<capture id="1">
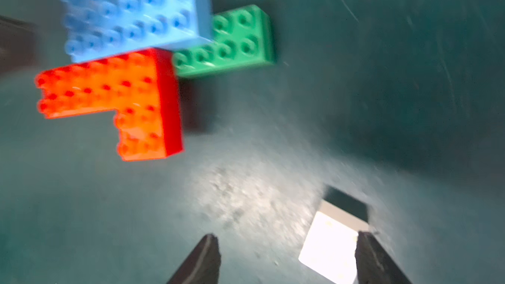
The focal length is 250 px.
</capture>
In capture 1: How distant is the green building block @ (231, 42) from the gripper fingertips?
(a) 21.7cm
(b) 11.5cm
(b)
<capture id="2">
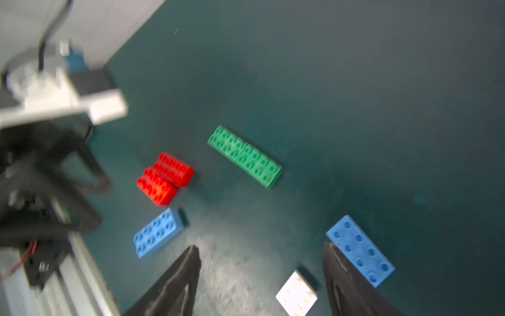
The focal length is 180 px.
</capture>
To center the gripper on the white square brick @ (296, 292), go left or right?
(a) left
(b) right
(b)
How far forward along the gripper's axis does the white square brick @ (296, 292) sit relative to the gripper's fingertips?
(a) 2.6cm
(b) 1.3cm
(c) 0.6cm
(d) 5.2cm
(d)
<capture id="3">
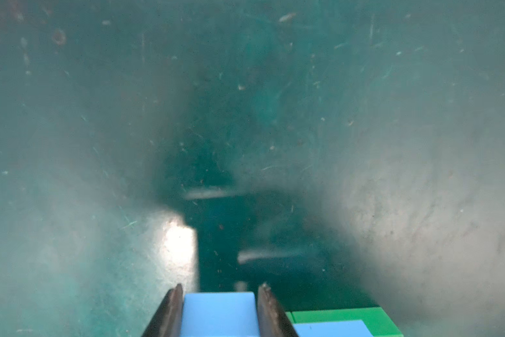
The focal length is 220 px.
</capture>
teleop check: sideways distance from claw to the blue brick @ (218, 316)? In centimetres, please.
Left by 0.2cm
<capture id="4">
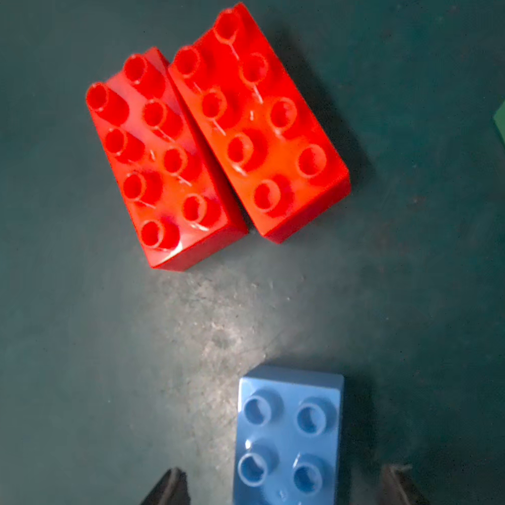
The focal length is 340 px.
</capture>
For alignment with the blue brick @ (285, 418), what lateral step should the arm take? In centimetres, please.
Right by 0.4cm
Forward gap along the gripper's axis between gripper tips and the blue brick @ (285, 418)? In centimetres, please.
1.3cm
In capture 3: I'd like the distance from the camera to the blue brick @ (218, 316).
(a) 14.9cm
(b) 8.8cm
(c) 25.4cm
(b)
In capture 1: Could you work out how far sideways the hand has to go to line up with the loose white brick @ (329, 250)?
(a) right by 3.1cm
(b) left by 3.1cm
(a)
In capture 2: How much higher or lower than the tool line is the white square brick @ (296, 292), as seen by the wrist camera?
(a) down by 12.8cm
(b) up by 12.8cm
(a)
